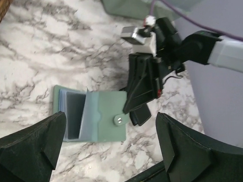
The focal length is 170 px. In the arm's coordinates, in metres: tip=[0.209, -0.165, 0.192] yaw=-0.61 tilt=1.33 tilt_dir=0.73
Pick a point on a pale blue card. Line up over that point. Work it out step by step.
Pale blue card: pixel (62, 102)
Going straight down, the gripper lands at: (38, 136)
Error right in the image: about 0.031 m
Error up in the image: about 0.063 m
Image right, in the arm's axes = (cos(yaw), sin(yaw)) = (cos(-0.61), sin(-0.61)) = (0.820, -0.573)
Image up, in the arm's axes = (-sin(yaw), cos(yaw)) = (0.573, 0.820)
Move = error right * image right + error up * image up = 0.031 * (0.820, -0.573) + 0.063 * (0.573, 0.820) = (0.062, 0.034) m
Target = tip + move = (0.209, -0.165) + (0.062, 0.034) = (0.271, -0.131) m
Distance to move = sqrt(0.062^2 + 0.034^2) = 0.071 m
Lined up before the move (within 0.02 m)? 0.071 >= 0.02, so no
